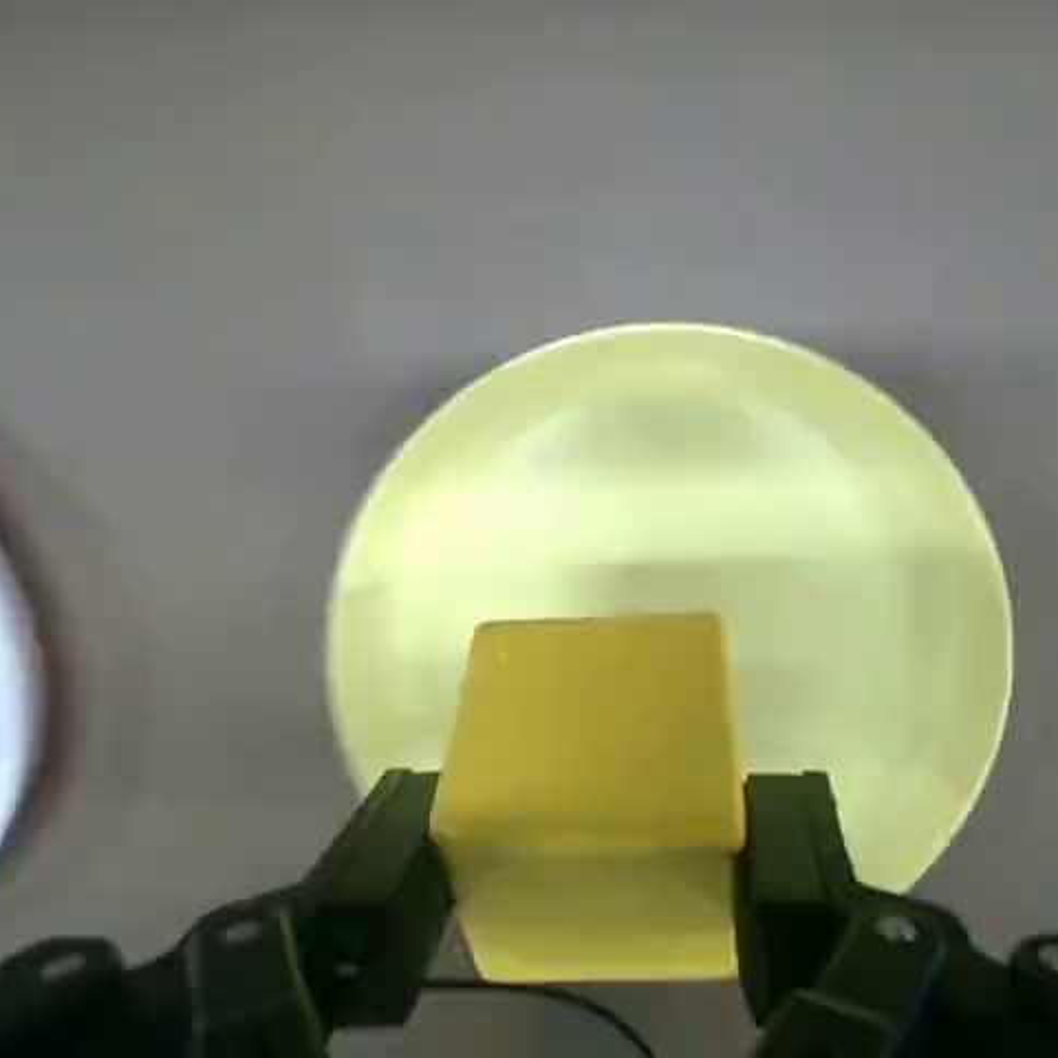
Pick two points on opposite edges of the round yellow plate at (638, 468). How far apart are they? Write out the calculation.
Real size ≈ 18.2 cm
Opposite edges: (356, 522), (1010, 647)
Size in pixels = sqrt((1010 - 356)^2 + (647 - 522)^2) = 666 px
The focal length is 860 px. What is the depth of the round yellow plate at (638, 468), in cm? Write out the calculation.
Depth = focal length * real size / size in pixels = 860 * 18.2 / 666 = 23.5 cm
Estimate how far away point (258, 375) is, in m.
0.238
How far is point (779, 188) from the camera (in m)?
0.228
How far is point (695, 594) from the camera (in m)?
0.242
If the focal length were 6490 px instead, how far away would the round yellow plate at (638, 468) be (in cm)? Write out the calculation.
Depth = focal length * real size / size in pixels = 6490 * 18.2 / 666 = 177.4 cm
